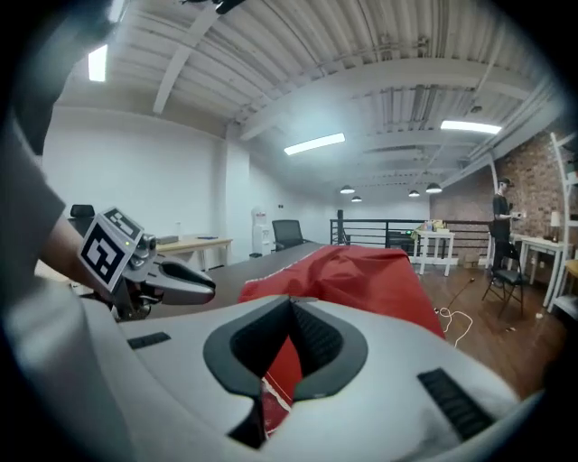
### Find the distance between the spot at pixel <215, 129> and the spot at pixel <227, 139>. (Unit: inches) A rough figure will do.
13 inches

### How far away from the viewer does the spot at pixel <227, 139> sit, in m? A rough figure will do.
2.15 meters

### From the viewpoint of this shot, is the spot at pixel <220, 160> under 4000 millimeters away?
yes

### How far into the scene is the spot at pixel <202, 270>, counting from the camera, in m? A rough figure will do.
2.11 meters

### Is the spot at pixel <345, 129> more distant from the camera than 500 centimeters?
no

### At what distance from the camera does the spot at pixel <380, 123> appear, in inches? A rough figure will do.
80 inches

